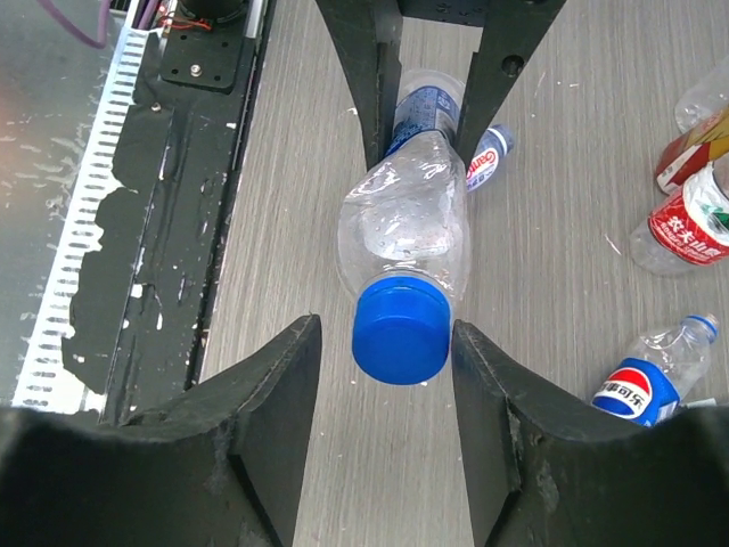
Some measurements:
**If the nearly plain bottle at <402, 228> and the Pepsi bottle at <663, 367> were packed in a box in reverse order from how the photo shows them, which side would the Pepsi bottle at <663, 367> be on, right or left?
A) right
B) left**
B) left

**With two side-by-side cameras at this spot, which would have the smaller pixel offset between views: the nearly plain bottle at <402, 228> or the Pepsi bottle at <663, 367>?
A) the Pepsi bottle
B) the nearly plain bottle**
A) the Pepsi bottle

**Is the Pepsi bottle at <663, 367> farther from the left or right edge of the photo?
A) left
B) right**
A) left

**If you crop this photo a little at a time from the top edge, which of the blue cap at <402, 319> or the nearly plain bottle at <402, 228> gets cut off first?
A) the nearly plain bottle
B) the blue cap**
A) the nearly plain bottle

